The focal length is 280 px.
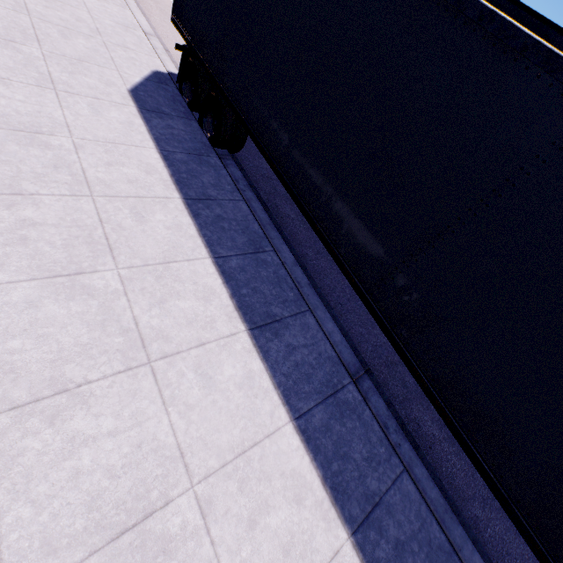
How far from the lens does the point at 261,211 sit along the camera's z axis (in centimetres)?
548

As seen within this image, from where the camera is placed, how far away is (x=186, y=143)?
18.4 feet

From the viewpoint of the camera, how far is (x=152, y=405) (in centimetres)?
280

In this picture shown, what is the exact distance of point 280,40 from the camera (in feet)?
13.6

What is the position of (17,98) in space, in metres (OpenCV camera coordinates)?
(-3.95, -2.73, 4.20)

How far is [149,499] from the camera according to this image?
2.40m

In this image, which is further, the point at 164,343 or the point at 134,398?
the point at 164,343

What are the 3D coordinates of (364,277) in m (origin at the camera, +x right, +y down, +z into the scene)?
(1.11, -0.05, 3.75)

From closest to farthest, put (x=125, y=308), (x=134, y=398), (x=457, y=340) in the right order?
1. (x=134, y=398)
2. (x=457, y=340)
3. (x=125, y=308)

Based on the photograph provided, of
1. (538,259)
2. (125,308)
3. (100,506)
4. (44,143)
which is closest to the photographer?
(100,506)

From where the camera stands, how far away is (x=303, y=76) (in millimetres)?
3936

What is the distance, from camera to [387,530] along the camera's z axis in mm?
3191

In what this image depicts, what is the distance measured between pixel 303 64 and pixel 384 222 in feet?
8.27

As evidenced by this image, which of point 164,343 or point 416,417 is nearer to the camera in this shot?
point 164,343

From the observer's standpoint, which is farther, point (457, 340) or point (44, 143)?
point (44, 143)

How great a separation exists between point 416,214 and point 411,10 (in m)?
2.00

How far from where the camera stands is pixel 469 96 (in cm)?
259

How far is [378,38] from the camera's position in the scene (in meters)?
3.10

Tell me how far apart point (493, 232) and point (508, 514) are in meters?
2.92

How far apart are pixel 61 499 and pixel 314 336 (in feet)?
10.5

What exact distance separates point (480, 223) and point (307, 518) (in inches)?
134

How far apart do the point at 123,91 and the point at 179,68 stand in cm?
170

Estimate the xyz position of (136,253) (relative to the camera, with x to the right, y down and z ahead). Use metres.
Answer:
(-1.89, -0.36, 3.68)
